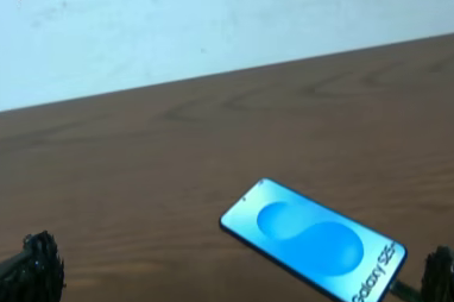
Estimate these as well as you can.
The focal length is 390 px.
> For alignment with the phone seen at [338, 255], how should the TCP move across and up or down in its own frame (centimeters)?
right 8.0 cm; down 15.9 cm
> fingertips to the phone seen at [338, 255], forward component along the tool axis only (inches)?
6.8 in
